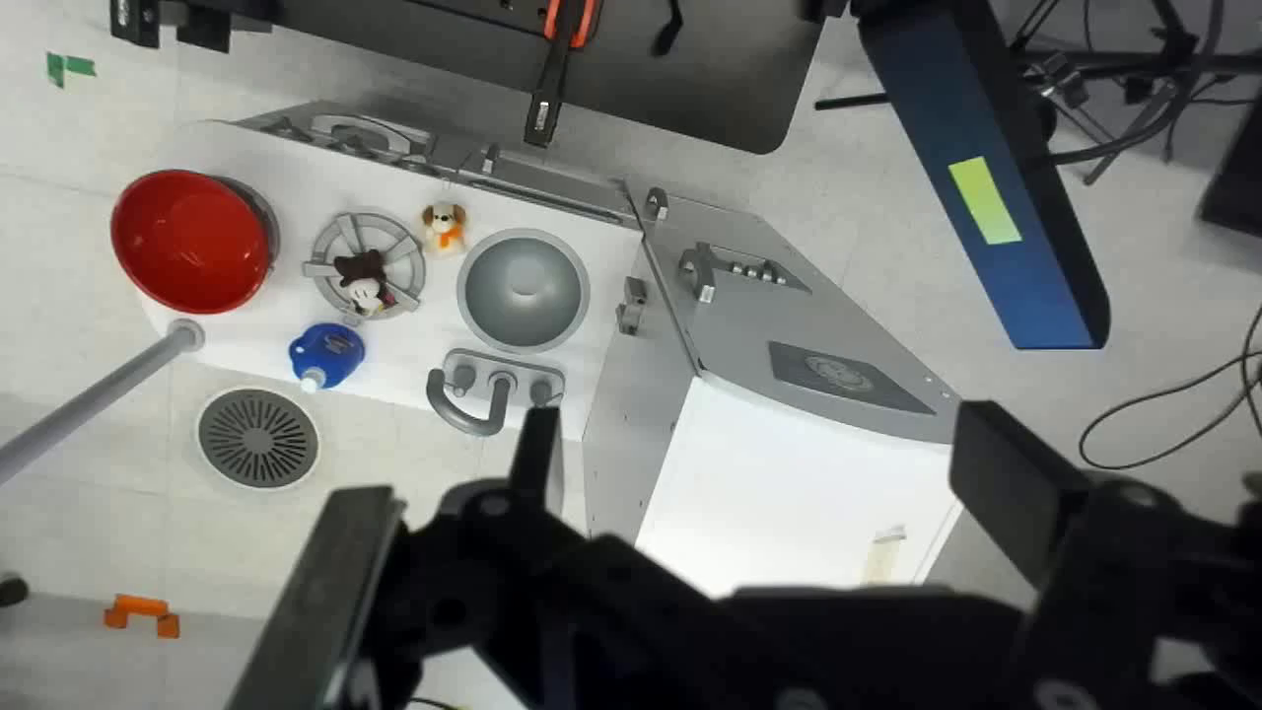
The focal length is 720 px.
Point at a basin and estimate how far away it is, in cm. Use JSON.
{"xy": [523, 290], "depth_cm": 91.4}
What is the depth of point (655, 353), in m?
0.668
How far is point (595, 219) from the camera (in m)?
0.873
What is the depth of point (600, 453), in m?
0.828
